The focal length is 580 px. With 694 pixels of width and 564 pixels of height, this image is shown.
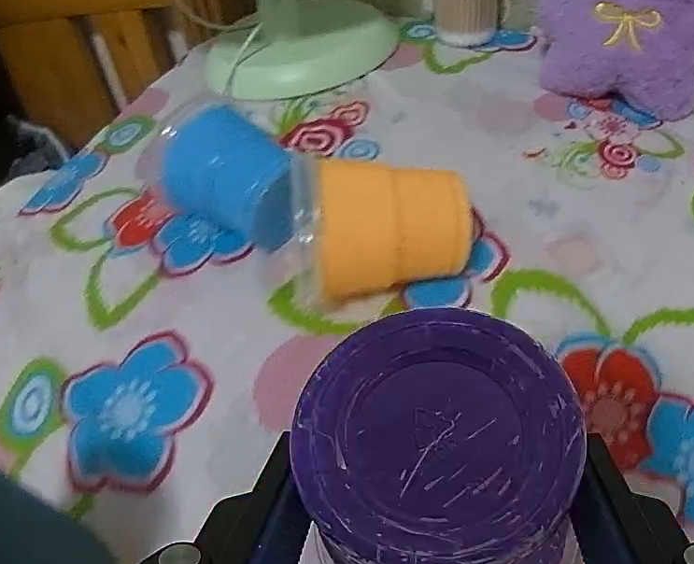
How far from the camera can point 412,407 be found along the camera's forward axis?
0.333 feet

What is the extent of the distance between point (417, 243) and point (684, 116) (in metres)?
0.255

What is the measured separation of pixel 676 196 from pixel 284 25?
0.338 metres

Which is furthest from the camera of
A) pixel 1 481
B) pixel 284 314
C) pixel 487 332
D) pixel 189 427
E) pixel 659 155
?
pixel 659 155

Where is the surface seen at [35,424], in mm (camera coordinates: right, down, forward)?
(-171, 73, 272)

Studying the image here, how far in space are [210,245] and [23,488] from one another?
7.54 inches

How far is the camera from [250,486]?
23.4 cm

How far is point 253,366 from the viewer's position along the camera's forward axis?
0.274 m

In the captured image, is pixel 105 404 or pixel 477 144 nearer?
pixel 105 404

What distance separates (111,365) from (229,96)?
0.843 feet

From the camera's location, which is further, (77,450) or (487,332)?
(77,450)

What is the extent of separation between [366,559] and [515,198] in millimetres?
271

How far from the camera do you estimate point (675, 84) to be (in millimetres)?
335

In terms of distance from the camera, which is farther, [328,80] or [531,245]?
[328,80]

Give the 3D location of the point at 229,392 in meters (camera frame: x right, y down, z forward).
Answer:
(-0.057, 0.052, 0.267)

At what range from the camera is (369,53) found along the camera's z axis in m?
0.450

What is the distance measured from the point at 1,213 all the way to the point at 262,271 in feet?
1.595

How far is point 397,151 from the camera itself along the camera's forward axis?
1.210 feet

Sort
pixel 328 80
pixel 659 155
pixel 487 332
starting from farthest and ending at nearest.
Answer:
pixel 328 80, pixel 659 155, pixel 487 332

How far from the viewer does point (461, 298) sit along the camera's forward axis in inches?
11.07

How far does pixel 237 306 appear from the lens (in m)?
0.301

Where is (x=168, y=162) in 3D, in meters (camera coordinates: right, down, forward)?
(-0.101, -0.066, 0.306)

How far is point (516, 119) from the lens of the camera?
1.237ft
